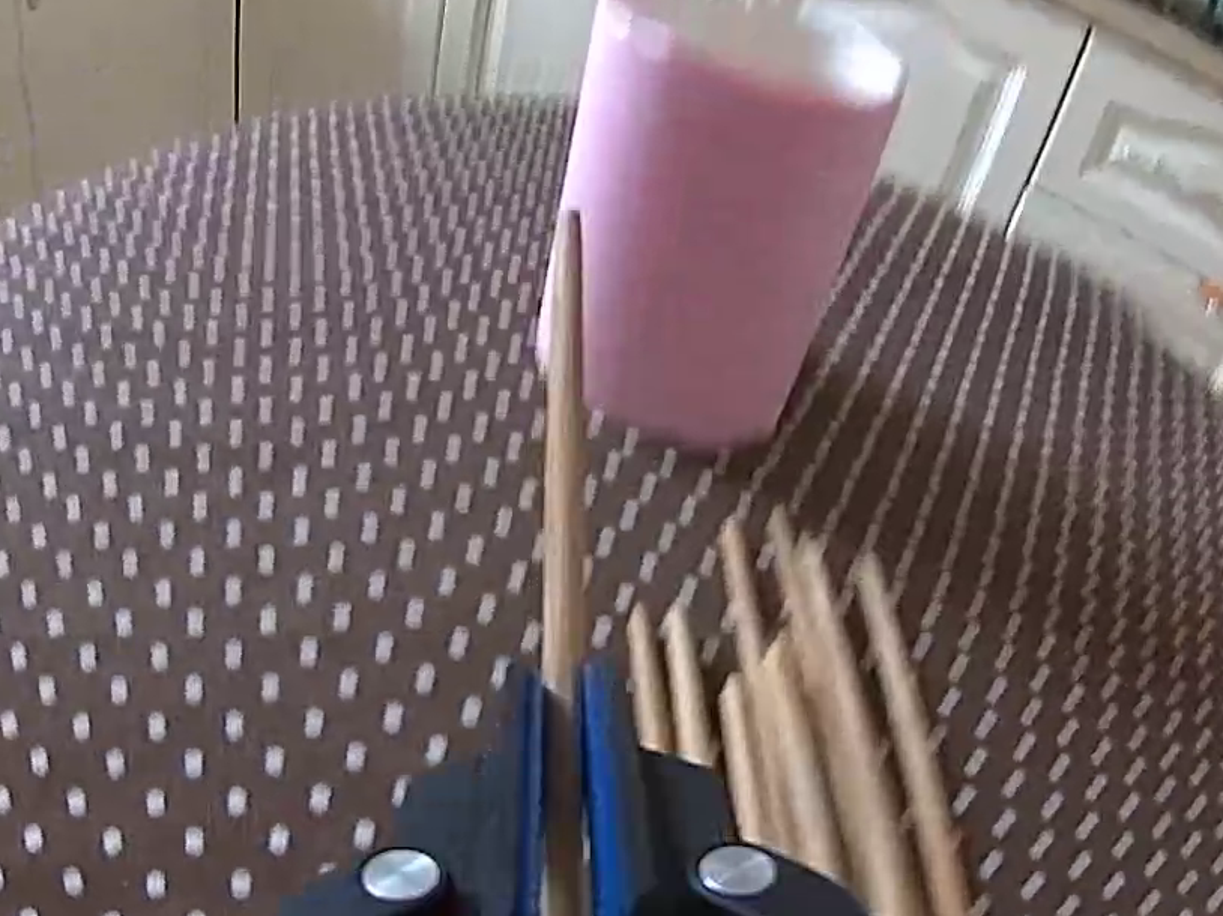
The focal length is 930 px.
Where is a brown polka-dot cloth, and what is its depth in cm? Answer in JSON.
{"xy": [105, 602], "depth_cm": 19.1}
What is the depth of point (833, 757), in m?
0.188
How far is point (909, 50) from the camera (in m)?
0.946
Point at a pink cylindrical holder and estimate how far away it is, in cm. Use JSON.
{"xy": [732, 128], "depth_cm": 20.0}
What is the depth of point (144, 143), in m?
1.320
